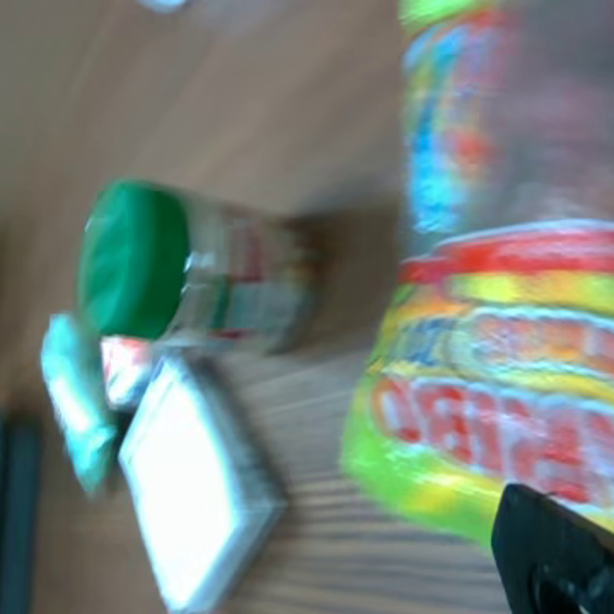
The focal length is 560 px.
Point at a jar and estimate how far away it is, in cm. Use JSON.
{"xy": [193, 270], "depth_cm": 20.5}
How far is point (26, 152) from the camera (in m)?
0.827
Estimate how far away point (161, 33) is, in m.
0.464
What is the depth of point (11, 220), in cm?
95.7
